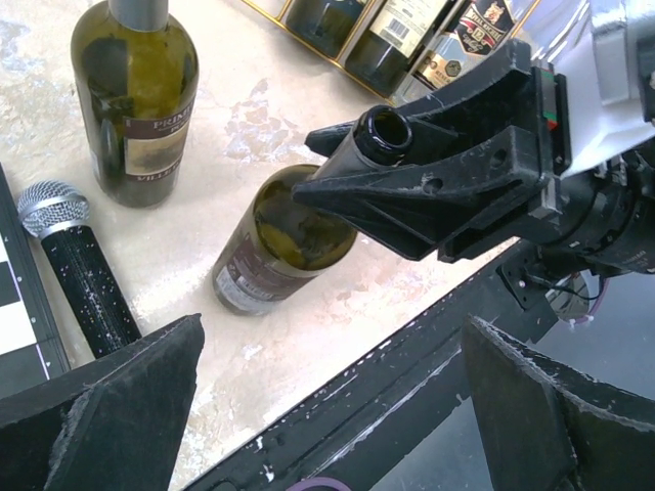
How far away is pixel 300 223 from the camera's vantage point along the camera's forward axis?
0.895 ft

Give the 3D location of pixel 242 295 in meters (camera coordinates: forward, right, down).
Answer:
(0.388, -0.074, 0.043)

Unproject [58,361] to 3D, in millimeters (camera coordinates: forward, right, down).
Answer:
(359, -213, 92)

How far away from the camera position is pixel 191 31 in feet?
1.690

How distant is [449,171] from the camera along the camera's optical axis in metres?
0.185

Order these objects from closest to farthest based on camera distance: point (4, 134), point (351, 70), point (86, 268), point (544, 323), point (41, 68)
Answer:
point (86, 268) < point (4, 134) < point (41, 68) < point (351, 70) < point (544, 323)

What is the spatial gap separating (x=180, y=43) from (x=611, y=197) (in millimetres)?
259

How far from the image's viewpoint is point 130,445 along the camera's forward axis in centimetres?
10.0

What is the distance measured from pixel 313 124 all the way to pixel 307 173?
11.07 inches

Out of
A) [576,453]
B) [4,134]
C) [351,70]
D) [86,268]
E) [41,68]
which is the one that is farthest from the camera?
[351,70]

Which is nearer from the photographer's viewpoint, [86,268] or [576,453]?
[576,453]

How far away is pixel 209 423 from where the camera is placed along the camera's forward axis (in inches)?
16.06

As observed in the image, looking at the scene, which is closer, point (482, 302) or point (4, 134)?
point (4, 134)

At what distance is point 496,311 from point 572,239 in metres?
0.371

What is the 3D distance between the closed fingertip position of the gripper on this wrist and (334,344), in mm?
337

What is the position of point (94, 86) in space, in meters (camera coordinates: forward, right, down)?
(0.268, -0.138, -0.094)

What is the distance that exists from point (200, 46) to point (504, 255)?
1.544ft

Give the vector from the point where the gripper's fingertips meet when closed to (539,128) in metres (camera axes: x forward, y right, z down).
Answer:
(0.023, 0.084, -0.073)

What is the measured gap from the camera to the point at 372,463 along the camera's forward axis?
44.5cm

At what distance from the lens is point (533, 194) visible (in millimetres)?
170

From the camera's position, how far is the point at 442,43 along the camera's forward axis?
1.707 ft

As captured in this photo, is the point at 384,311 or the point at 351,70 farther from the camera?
the point at 351,70

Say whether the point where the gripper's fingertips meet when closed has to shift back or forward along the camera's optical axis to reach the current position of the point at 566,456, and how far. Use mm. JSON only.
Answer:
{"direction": "back", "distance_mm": 74}

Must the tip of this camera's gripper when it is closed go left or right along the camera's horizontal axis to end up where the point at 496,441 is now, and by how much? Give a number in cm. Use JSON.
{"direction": "right", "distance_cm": 4.2}

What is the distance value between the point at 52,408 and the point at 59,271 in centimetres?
33.7

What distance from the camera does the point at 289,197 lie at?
276 mm

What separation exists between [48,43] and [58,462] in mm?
498
